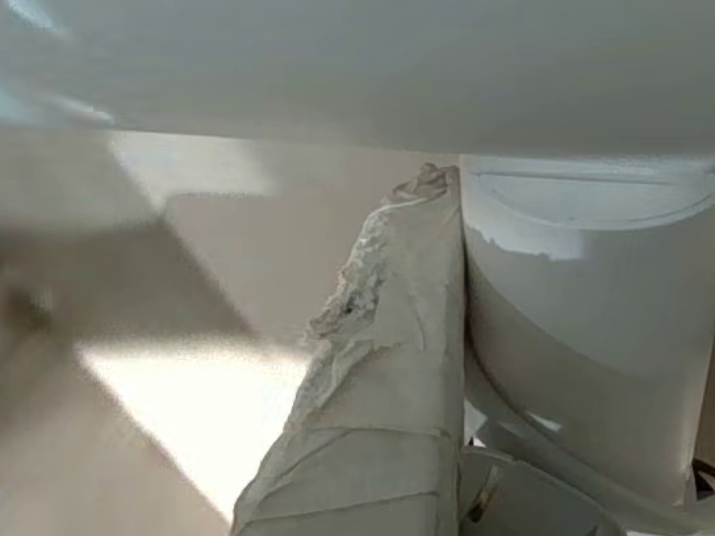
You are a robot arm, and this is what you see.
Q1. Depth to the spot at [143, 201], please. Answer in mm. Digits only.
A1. 166

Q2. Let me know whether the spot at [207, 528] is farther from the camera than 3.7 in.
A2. yes

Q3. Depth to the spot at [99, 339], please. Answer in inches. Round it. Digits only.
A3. 7

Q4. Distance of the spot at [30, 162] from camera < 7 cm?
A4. no

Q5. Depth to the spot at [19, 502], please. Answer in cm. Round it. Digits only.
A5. 17

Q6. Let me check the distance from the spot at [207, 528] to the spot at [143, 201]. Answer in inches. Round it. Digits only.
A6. 3

